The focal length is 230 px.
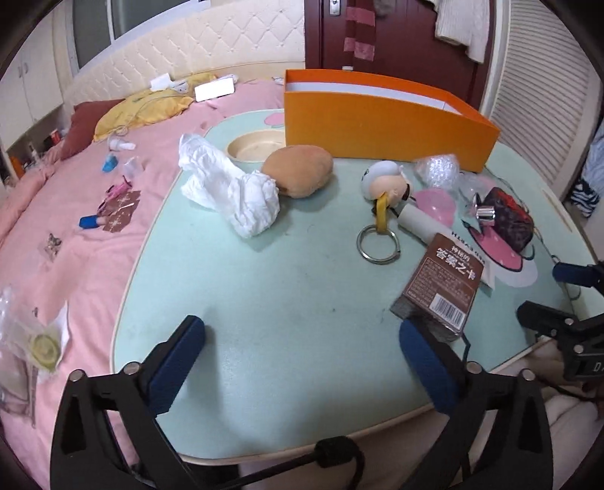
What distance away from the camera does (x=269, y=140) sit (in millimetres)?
256

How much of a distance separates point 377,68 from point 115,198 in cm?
98.6

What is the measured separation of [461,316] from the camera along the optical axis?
9.2 cm

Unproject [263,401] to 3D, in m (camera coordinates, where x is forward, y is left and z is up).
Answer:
(0.091, 0.017, -0.069)

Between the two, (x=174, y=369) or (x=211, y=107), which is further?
(x=211, y=107)

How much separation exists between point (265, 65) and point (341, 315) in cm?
103.9

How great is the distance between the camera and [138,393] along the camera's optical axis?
50 mm

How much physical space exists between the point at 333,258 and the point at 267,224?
0.044 meters

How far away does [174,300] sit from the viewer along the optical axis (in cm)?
12.2

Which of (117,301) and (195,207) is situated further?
(117,301)

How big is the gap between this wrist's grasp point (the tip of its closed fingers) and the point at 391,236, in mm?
80

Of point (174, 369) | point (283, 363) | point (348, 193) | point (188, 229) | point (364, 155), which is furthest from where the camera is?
point (364, 155)

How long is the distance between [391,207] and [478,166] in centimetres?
15.8

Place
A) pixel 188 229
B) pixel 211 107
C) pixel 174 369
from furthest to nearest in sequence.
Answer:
pixel 211 107 → pixel 188 229 → pixel 174 369

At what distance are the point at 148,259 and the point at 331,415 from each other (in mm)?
150

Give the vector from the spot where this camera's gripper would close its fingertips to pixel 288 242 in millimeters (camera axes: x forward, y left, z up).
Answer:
(16, 7, 41)

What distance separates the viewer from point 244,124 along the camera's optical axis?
0.267 meters

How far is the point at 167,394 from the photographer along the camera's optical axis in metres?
0.064

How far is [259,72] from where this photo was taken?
0.764m

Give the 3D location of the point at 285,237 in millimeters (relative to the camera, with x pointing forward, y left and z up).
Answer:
(149, 9, 10)

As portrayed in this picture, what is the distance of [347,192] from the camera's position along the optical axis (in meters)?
0.177

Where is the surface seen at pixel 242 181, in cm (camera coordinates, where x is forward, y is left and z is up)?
(13.4, 3.5, 4.4)

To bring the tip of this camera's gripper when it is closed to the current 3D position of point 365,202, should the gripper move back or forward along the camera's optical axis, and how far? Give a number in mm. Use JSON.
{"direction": "forward", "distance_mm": 39}

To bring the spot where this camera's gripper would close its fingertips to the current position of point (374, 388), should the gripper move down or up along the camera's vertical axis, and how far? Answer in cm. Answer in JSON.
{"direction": "down", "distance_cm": 3.0}

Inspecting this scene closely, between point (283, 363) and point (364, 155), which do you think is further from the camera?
point (364, 155)

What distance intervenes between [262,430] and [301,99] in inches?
8.54

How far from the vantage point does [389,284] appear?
0.128 metres
